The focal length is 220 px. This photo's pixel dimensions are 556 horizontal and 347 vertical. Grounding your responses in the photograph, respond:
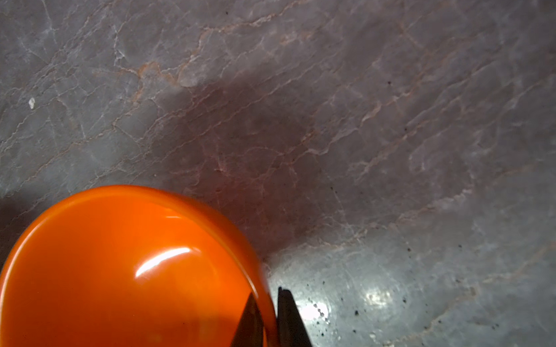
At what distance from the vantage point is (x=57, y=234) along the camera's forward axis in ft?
0.288

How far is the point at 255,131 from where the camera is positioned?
5.55 inches

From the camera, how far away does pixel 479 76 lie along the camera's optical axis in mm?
126

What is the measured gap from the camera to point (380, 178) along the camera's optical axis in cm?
13.3

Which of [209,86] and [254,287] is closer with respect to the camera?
[254,287]

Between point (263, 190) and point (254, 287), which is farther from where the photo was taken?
point (263, 190)

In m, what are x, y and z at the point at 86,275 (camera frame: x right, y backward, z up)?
(-0.094, -0.105, -0.047)

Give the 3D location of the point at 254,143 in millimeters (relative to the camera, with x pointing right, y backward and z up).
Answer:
(-15, -141, 17)

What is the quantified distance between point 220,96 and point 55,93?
12.6 centimetres

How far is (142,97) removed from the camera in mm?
149

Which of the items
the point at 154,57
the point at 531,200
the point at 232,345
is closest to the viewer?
the point at 232,345

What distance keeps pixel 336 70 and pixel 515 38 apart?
0.091m

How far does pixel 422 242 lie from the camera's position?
5.18 inches

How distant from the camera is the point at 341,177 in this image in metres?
0.136

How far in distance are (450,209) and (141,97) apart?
20.2 centimetres

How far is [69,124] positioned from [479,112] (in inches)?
10.28

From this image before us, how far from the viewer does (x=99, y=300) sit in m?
0.111

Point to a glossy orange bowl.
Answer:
[125,284]
